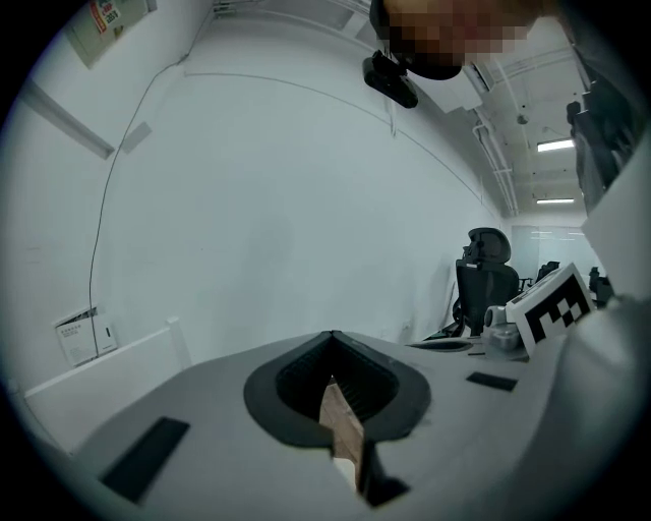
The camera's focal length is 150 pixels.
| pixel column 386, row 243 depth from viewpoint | 101.2 cm. |
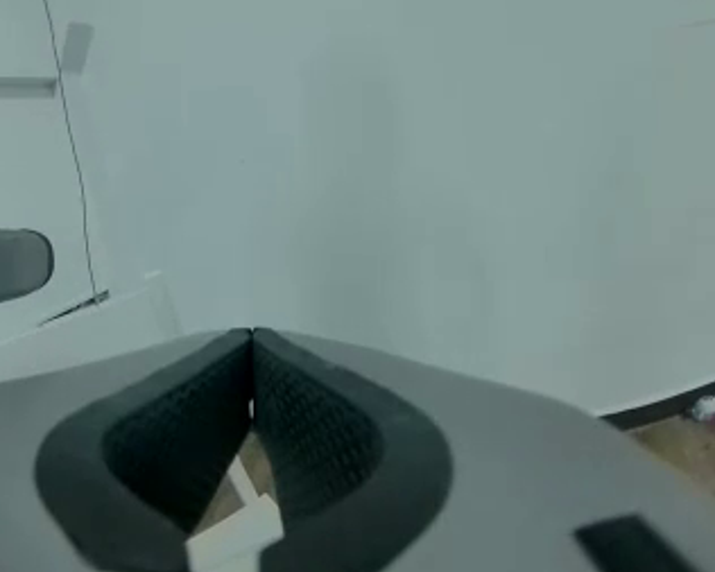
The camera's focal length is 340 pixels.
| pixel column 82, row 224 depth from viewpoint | 87.2 cm. |
